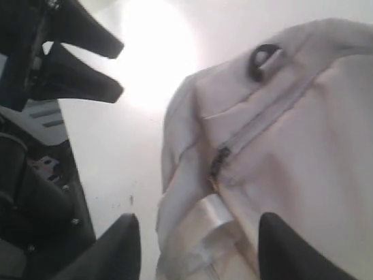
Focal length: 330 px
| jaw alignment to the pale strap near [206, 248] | 0.010 metres to the right / 0.118 metres down. |
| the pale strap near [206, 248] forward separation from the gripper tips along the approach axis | 0.153 metres. |
